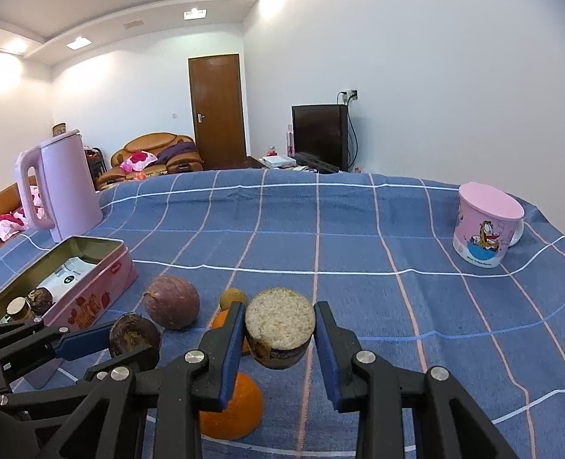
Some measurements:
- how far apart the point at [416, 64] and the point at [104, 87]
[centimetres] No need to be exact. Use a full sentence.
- The distance separating the point at [416, 64] and the point at [104, 87] is roughly 438 cm.
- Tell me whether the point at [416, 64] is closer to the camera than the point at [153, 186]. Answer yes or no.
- no
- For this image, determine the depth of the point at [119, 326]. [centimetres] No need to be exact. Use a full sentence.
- The depth of the point at [119, 326] is 13 cm.
